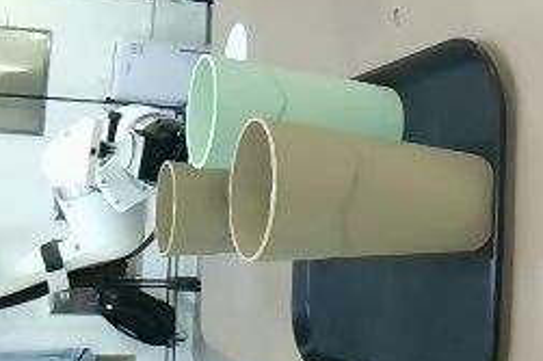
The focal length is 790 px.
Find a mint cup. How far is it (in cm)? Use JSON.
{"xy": [234, 94], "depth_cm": 54.6}
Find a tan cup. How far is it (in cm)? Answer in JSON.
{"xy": [314, 191], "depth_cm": 43.2}
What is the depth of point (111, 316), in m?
4.050
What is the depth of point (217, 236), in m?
0.684
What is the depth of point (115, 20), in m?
4.240
